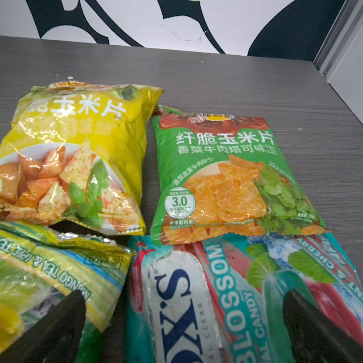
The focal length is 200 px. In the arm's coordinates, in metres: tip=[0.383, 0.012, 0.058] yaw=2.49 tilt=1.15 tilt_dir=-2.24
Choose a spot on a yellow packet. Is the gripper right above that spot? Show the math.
Yellow packet: pixel (71, 157)
Where the gripper would land: (182, 306)
Offset right in the picture ≈ -0.082 m
Offset up in the picture ≈ 0.087 m
Picture right, in the arm's axes = (cos(yaw), sin(yaw)) = (cos(2.49), sin(2.49)) = (-0.795, 0.606)
Picture up, in the arm's axes = (-sin(yaw), cos(yaw)) = (-0.606, -0.795)
Move = offset right · picture right + offset up · picture up = -0.082 · (-0.795, 0.606) + 0.087 · (-0.606, -0.795) = (0.012, -0.119) m
Goal = tip + move = (0.383, 0.012) + (0.012, -0.119) = (0.395, -0.107) m
Length of the move = √(0.012² + (-0.119)²) = 0.120 m
Lined up (within 0.02 m)? 0.120 ≥ 0.02, so no
